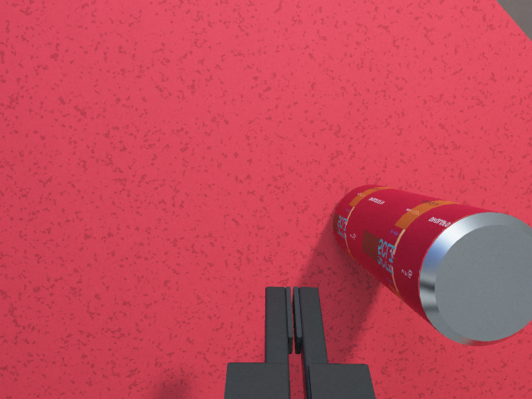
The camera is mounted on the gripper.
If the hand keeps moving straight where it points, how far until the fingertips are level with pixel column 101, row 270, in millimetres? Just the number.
90

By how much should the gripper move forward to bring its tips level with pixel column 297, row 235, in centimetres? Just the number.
11.2

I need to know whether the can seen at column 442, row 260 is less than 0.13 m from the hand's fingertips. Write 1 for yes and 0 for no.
1

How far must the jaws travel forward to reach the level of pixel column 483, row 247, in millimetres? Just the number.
8

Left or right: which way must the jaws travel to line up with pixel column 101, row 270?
left

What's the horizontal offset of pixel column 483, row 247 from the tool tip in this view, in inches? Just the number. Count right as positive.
2.8

